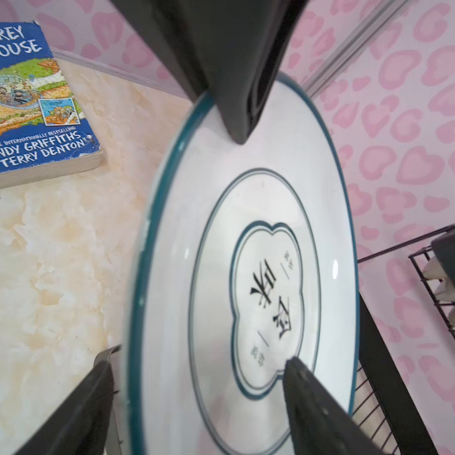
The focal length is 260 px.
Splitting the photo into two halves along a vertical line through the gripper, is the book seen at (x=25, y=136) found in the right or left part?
left
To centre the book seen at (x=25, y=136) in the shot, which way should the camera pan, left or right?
left
